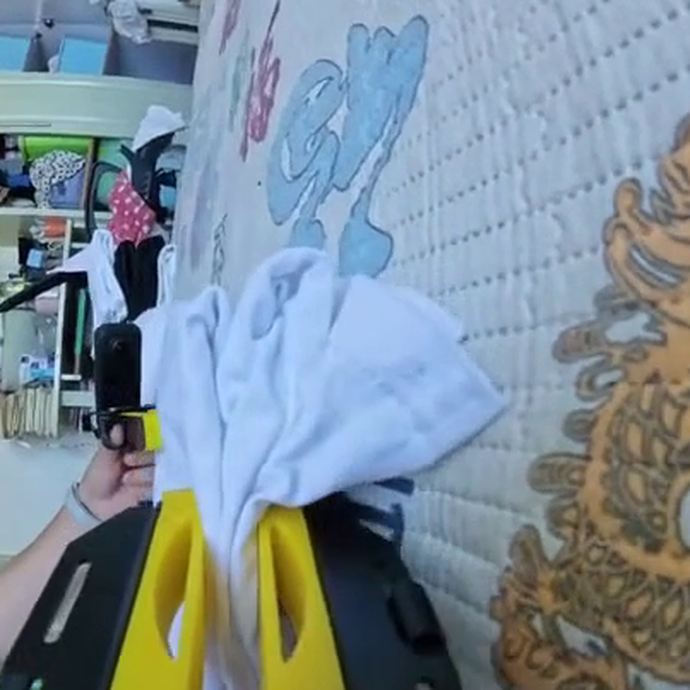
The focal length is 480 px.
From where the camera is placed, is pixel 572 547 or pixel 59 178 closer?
pixel 572 547

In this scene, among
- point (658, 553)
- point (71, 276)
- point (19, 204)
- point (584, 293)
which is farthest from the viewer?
point (19, 204)

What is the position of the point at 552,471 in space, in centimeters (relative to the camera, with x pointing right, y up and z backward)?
(3.6, -1.9, -7.8)

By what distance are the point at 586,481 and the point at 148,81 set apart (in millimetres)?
2633

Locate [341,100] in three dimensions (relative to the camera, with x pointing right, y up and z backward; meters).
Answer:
(0.002, 0.093, -0.179)

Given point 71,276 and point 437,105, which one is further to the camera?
point 71,276

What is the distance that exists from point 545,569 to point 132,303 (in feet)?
2.23

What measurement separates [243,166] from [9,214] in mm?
2120

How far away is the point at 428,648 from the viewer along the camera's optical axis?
7.1 centimetres

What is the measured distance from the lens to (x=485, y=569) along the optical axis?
0.09 meters

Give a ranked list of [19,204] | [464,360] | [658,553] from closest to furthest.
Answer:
[658,553] < [464,360] < [19,204]

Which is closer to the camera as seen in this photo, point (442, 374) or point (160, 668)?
point (160, 668)

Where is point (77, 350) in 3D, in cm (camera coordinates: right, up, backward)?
(-121.7, 3.6, -202.0)

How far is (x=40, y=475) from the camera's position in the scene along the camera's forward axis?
7.089 ft

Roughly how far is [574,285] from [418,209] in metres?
0.06

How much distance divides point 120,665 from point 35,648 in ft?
0.05

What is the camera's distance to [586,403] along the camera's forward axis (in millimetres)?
75

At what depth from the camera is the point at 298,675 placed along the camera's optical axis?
6.1cm

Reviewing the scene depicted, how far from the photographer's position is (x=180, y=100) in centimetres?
220.0

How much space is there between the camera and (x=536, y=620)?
7.1cm

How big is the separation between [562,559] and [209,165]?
50.9cm

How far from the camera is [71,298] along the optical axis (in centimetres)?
199.3

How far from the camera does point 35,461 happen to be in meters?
2.15
